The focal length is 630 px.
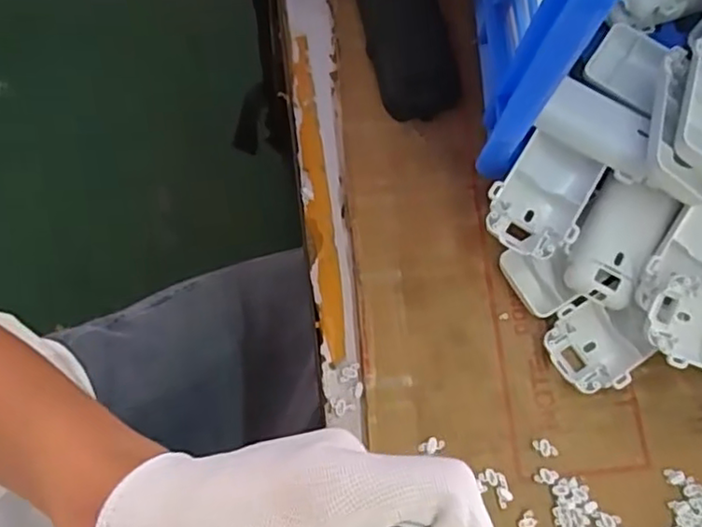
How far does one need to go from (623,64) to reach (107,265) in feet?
3.105

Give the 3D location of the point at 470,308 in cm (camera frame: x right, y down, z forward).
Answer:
(7.3, 2.7, 38.4)

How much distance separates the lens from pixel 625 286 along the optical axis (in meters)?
0.364

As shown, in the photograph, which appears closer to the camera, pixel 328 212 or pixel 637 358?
pixel 637 358

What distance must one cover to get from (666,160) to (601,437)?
16.0 centimetres

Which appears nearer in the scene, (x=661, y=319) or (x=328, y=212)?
(x=661, y=319)

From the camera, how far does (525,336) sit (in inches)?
15.01

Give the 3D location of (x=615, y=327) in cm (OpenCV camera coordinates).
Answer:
(15.7, 3.8, 37.4)

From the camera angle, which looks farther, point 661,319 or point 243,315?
point 243,315

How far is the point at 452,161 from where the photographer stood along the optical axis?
40.8 centimetres

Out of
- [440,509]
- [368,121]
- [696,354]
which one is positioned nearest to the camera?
[440,509]

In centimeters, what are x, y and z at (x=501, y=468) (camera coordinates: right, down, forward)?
(8.5, 11.5, 35.9)

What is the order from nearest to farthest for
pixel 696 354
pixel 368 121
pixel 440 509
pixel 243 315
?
pixel 440 509, pixel 696 354, pixel 368 121, pixel 243 315

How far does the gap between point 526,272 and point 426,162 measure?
0.314 feet

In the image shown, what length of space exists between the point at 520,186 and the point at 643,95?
4.38 inches

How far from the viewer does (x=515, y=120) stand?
0.323 meters

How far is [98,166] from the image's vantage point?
102.8 cm

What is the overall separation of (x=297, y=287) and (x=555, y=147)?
26.2 cm

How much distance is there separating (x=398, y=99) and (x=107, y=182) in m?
0.768

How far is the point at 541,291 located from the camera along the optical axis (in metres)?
0.379

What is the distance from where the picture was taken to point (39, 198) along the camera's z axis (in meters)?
1.049

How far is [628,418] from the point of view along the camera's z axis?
370 mm

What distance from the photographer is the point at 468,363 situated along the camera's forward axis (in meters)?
0.376
